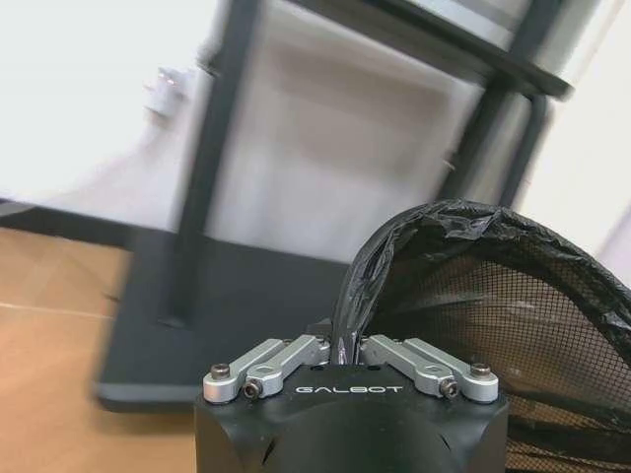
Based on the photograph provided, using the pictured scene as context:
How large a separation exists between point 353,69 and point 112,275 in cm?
62.9

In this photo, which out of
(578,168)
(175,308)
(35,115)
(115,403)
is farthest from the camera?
(578,168)

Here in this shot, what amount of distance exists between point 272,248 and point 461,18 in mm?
633

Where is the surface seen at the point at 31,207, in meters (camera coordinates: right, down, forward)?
(-0.567, -0.067, 0.762)

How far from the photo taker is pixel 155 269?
2.186 feet

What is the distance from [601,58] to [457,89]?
0.854 ft

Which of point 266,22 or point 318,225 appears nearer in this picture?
point 266,22

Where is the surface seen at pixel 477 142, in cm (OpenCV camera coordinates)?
(32.6, -20.1, 78.7)

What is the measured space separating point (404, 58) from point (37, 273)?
81.1cm

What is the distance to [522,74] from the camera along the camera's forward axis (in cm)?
57.3

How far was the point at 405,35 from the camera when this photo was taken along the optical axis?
579mm

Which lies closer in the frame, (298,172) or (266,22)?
(266,22)

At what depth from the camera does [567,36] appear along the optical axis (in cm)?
75.2

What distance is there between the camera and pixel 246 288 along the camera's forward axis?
712 mm

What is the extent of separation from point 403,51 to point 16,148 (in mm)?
741

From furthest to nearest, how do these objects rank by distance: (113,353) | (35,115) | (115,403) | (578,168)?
(578,168) > (35,115) > (113,353) > (115,403)

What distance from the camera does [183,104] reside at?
0.742 meters

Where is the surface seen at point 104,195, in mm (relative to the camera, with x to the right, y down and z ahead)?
(-435, -93, 787)

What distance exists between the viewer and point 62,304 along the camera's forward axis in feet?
2.098

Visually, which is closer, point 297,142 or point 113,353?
point 113,353

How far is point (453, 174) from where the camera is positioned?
820mm

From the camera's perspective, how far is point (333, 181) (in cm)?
88.2

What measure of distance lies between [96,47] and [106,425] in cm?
61.1
